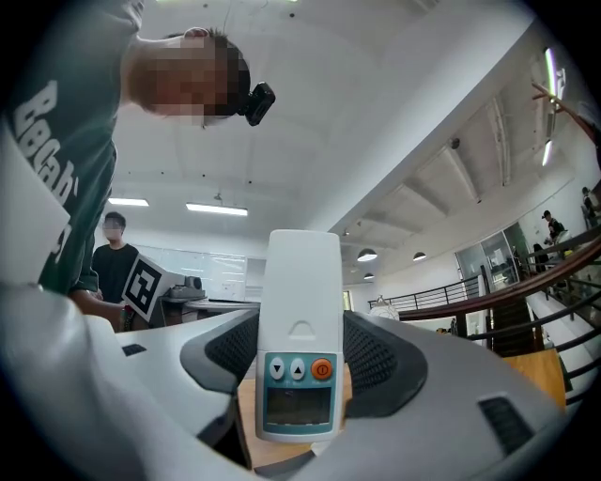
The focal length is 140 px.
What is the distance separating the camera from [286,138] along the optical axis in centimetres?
232.2

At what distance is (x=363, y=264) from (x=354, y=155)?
19.711ft

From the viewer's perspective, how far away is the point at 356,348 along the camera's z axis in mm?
70

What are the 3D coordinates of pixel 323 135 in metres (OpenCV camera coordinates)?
(0.410, -2.022, 2.298)

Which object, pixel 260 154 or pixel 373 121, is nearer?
pixel 373 121

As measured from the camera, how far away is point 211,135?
2.003 m

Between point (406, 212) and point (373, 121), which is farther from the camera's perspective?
point (406, 212)

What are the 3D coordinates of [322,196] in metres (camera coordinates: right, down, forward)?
(0.374, -0.823, 2.468)

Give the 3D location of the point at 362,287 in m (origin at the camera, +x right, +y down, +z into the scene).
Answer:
(3.462, 2.519, 7.485)

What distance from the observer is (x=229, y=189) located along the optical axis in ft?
10.404

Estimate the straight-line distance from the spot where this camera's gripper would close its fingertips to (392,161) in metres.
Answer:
1.570

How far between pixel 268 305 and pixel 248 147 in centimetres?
316.6

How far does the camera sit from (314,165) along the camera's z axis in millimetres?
2821

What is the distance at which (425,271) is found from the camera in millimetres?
4870

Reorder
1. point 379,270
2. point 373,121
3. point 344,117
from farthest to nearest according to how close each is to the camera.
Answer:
point 379,270
point 344,117
point 373,121

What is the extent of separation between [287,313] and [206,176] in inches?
151.89

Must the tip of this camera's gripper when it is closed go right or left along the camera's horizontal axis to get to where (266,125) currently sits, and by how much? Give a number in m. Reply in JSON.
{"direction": "left", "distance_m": 0.618}

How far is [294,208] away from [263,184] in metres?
1.078

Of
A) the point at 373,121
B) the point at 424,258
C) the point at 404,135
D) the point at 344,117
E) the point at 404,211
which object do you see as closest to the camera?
the point at 404,135

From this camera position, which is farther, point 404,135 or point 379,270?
point 379,270

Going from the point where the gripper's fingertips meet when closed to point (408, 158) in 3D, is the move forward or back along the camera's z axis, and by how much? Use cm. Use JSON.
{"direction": "forward", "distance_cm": 86.4}

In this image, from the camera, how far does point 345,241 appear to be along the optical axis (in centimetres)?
536.0

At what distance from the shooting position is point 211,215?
11.522 feet

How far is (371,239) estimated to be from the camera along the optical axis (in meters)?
5.615

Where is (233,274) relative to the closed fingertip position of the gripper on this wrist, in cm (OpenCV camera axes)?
(-174.5, 77.3, 327.7)

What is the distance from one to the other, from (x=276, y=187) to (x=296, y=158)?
94.2 centimetres

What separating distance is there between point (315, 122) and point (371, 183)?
5.606 ft
